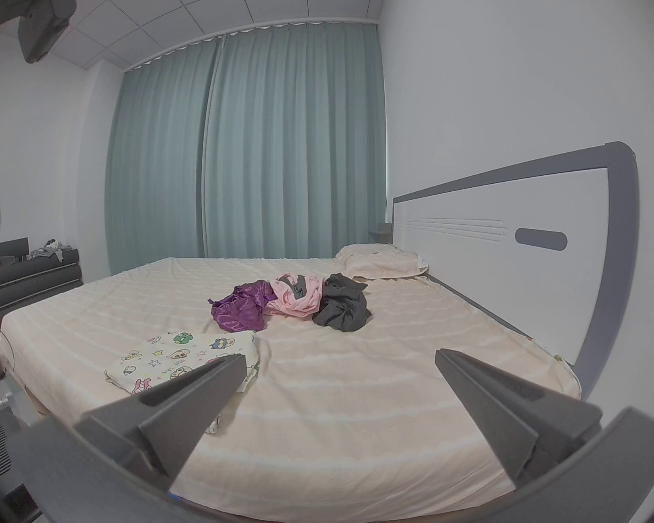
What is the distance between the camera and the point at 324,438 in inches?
9.86

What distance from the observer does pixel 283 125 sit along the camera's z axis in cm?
164.9

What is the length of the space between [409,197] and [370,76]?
56.20 inches

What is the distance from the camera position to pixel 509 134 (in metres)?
0.398

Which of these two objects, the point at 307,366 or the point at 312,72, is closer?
the point at 307,366

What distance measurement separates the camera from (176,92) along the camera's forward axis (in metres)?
1.549

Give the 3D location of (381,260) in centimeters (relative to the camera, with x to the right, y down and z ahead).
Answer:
(27.6, -0.3, 103.1)

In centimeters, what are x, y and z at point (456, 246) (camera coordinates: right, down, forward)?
(50.6, -5.4, 72.6)

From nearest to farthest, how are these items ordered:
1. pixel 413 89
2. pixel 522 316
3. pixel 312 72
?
pixel 522 316, pixel 413 89, pixel 312 72

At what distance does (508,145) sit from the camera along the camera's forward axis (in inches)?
16.18

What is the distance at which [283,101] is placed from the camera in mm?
1604

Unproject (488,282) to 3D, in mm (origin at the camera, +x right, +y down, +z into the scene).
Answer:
(502, 69, 546)

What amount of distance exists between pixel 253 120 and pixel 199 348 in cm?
197.4

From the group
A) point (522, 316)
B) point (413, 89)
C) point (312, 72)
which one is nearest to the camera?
point (522, 316)

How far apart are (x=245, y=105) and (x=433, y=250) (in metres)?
2.046

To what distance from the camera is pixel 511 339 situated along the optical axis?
40.5cm

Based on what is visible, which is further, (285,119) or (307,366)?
(285,119)

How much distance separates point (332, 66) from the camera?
1.549 metres

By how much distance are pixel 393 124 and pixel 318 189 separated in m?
0.842

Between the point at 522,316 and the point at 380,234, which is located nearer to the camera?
the point at 522,316

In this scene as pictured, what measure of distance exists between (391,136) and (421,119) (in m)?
0.628

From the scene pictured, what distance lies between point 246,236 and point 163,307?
1.252 m

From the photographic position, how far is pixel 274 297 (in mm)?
645
